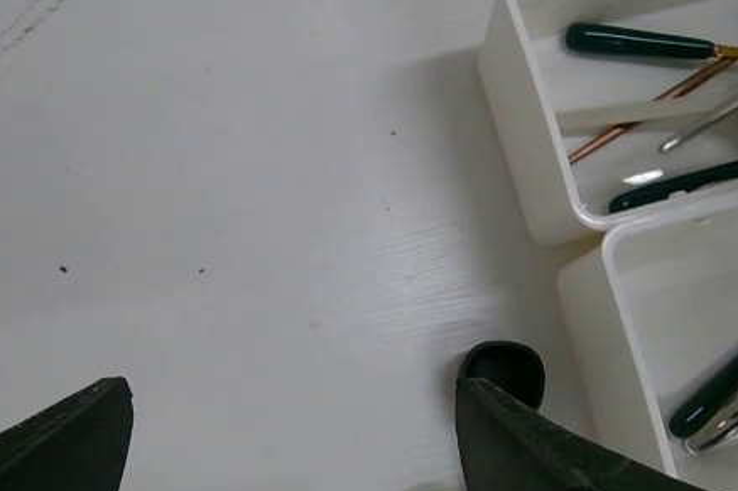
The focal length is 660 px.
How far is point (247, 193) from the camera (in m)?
0.39
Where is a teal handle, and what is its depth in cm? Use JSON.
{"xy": [591, 39], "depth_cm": 38.3}
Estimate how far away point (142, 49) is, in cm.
39.7
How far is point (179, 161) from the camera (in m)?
0.39
